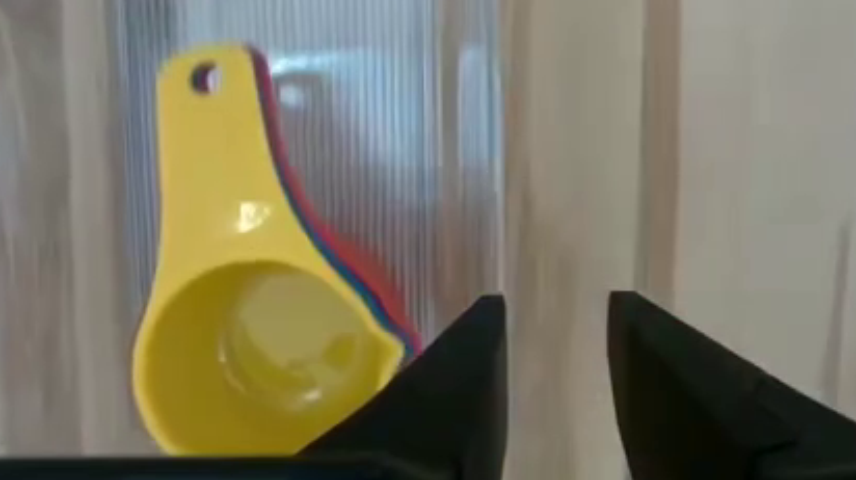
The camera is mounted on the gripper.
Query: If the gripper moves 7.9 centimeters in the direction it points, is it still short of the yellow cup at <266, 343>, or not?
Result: Yes
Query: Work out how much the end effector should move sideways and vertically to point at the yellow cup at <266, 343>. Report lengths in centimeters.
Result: left by 9.6; down by 7.9
